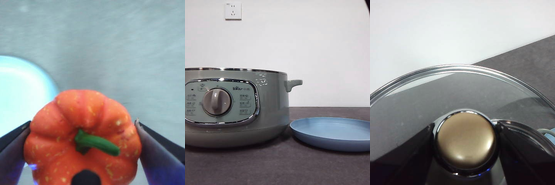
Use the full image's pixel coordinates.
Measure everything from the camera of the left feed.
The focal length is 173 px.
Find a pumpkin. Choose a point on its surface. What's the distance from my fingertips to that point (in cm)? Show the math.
Where the fingertips would meet: pixel (83, 125), depth ≈ 13.4 cm
Pumpkin: pixel (82, 136), depth ≈ 9.5 cm
Ahead = object depth − fingertip depth = 9.5 − 13.4 = -3.9 cm
Right of the fingertips ≈ 0.0 cm
Down from the fingertips ≈ -0.2 cm
Straight-line distance = √(ahead² + right² + down²) = √((-3.9)² + 0.0² + (-0.2)²) = 3.9 cm
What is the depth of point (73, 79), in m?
0.382
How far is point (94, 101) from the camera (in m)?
0.102
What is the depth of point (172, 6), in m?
0.566
